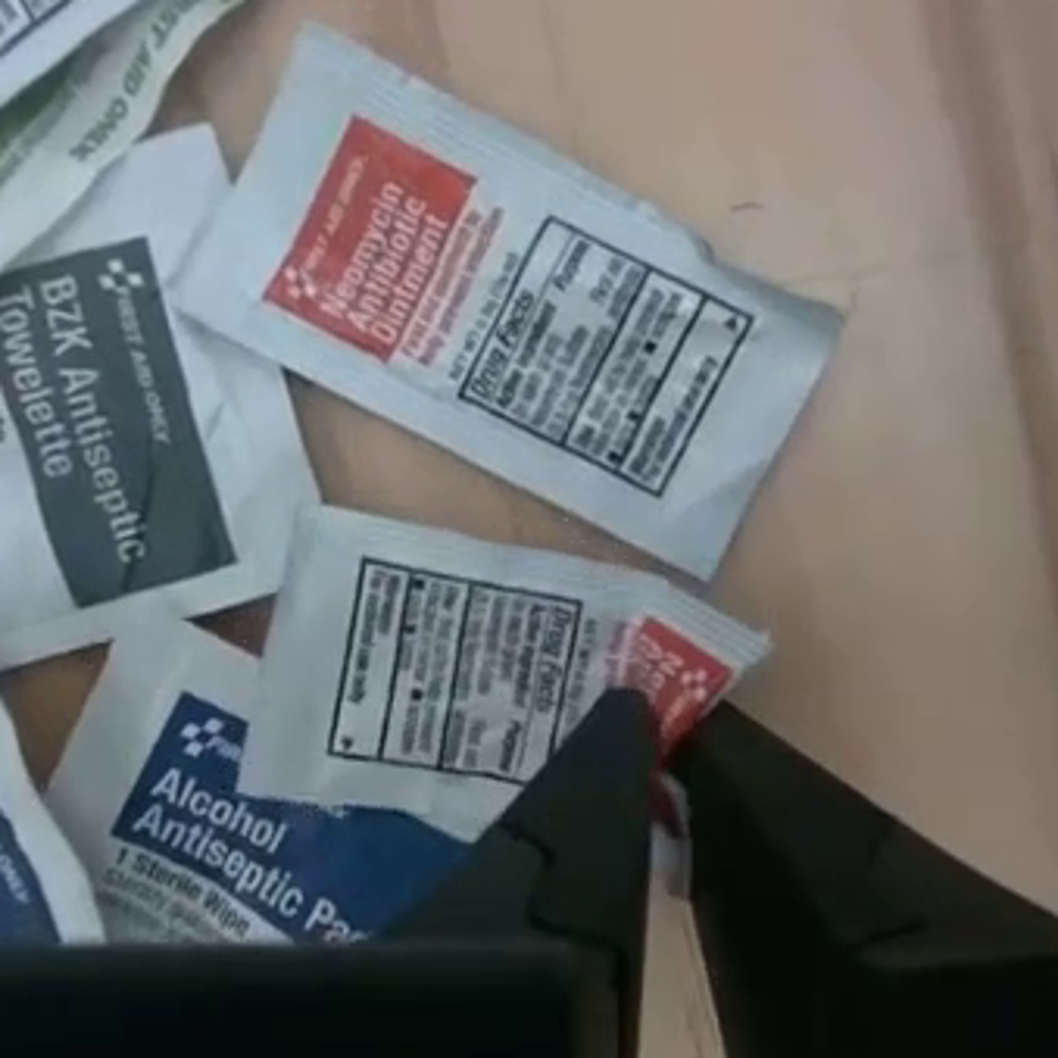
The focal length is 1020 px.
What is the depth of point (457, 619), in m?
0.103
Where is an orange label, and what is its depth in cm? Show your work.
Pixel: (363, 260)
Edge pixels: (328, 329), (418, 148)
Span in the image = √((418 − 328)² + (329 − 148)²) = 202 px
Physical span ≈ 2.1 cm
Distance = focal length × physical span / span in the image = 1020 × 2.1 / 202 = 10.6 cm
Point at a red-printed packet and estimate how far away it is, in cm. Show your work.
Pixel: (426, 260)
Edge pixels: (244, 166), (781, 444)
Span in the image = √((781 − 244)² + (444 − 166)²) = 605 px
Physical span ≈ 6.2 cm
Distance = focal length × physical span / span in the image = 1020 × 6.2 / 605 = 10.5 cm
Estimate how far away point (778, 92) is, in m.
0.103
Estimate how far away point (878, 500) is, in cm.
10.3
